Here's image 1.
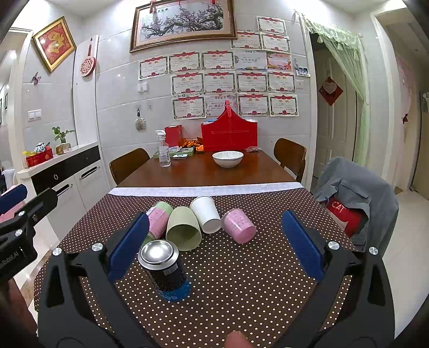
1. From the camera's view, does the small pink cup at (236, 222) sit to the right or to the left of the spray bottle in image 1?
right
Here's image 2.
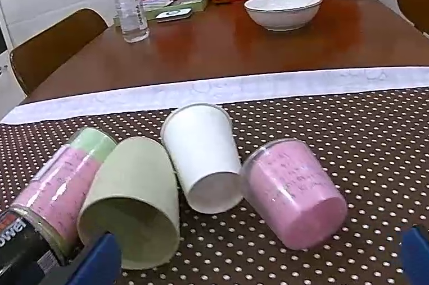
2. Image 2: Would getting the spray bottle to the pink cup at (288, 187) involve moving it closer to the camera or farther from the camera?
closer
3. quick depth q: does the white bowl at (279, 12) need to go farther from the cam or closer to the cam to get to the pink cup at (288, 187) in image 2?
closer
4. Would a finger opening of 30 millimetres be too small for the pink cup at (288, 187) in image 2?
yep
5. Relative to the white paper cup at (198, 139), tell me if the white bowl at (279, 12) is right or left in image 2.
right
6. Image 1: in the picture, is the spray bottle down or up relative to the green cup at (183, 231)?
up
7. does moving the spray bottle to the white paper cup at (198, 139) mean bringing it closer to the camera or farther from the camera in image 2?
closer
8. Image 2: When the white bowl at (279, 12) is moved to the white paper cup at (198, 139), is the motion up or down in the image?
down
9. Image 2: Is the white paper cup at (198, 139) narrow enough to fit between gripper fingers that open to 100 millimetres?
yep
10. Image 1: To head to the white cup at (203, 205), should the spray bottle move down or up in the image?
down
